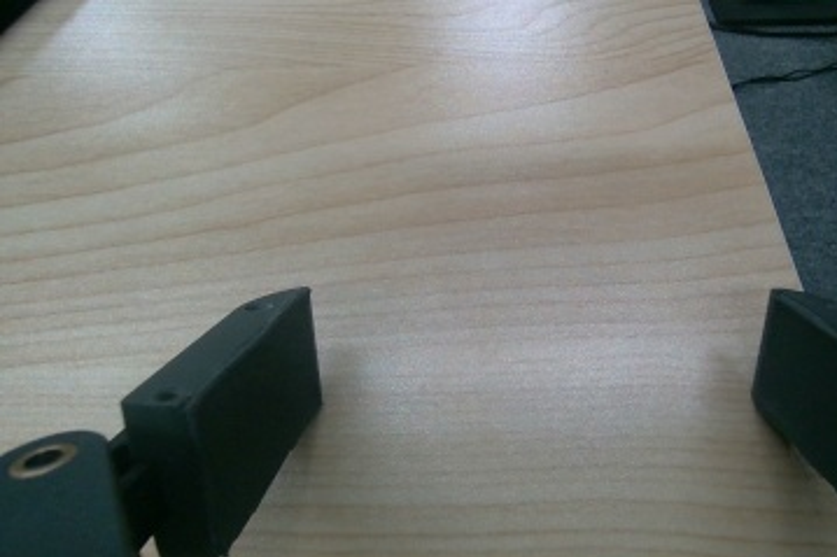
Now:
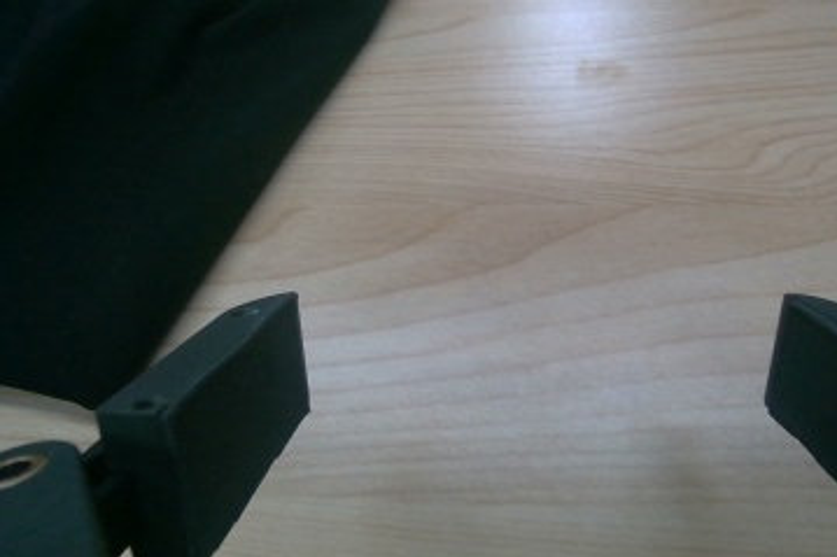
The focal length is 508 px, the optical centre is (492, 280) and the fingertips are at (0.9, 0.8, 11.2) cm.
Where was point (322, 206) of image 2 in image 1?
[45, 74]
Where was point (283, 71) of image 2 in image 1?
out of view
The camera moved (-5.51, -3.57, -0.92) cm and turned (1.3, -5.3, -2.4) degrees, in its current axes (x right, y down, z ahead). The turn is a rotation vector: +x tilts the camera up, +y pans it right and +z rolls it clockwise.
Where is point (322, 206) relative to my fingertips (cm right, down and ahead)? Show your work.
Match in image 1: (45, 74)
Lens distortion: small
Corrected for the turn = (45, 74) rotated by (-1.3, 5.3, 2.4) degrees = (133, 85)
Parallax in x = 133 - 322 = -189 px
Pixels from centre = 133 - 492 = -359 px
Depth = (focal length * move right - pixels from centre * move ahead) / parallax = (508 * (-5.51) - (-359) * (-0.92)) / (-189) = (-2799.08 - 330.28) / (-189) = -3129.36 / (-189) = 16.6 cm
Right of the camera = (x - centre x) * depth / focal length = (322 - 492) * 16.6 / 508 = -5.6 cm
Down from the camera = (y - centre y) * depth / focal length = (206 - 280) * 16.6 / 508 = -2.4 cm
Offset = (right, down, depth) - fingertips = (-5.6, -2.4, 16.6) - (0.9, 0.8, 11.2) = (-6.5, -3.2, 5.4) cm
Between the fingers? no
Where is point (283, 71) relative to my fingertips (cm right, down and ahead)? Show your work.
Match in image 1: out of view, so can't triangulate
Depth ≈ 18.5 cm
Right of the camera = (x - centre x) * depth / focal length = (283 - 492) * 18.5 / 508 = -7.6 cm
Down from the camera = (y - centre y) * depth / focal length = (71 - 280) * 18.5 / 508 = -7.6 cm
Offset = (right, down, depth) - fingertips = (-7.6, -7.6, 18.5) - (0.9, 0.8, 11.2) = (-8.5, -8.4, 7.3) cm
Between the fingers? no
